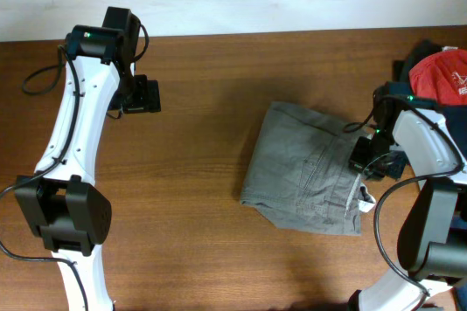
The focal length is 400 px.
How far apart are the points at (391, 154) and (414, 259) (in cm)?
29.1
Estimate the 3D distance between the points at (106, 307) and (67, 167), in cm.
30.1
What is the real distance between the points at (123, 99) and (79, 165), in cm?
23.7
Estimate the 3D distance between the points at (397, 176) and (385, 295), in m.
0.263
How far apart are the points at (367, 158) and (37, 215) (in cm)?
60.6
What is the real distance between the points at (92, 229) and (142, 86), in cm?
32.1
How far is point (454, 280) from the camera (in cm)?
50.8
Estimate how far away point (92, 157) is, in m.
0.531
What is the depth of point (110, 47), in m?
0.554
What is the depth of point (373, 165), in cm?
78.8
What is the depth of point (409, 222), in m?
0.517
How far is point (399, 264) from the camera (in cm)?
56.6
